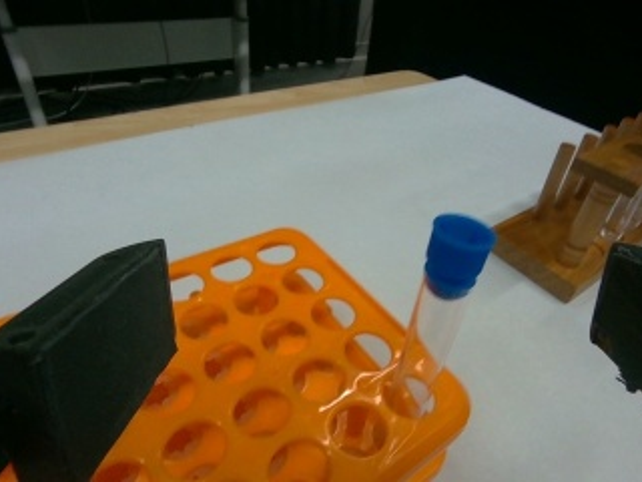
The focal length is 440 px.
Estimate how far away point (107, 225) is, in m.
0.279
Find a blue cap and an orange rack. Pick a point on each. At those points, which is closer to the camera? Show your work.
Blue cap: pixel (464, 237), depth ≈ 11.2 cm
Orange rack: pixel (265, 408), depth ≈ 14.7 cm
Comparison: 11.2 < 14.7
Closer to the camera: blue cap
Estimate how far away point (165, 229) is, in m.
0.282
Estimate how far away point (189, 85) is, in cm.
205.0
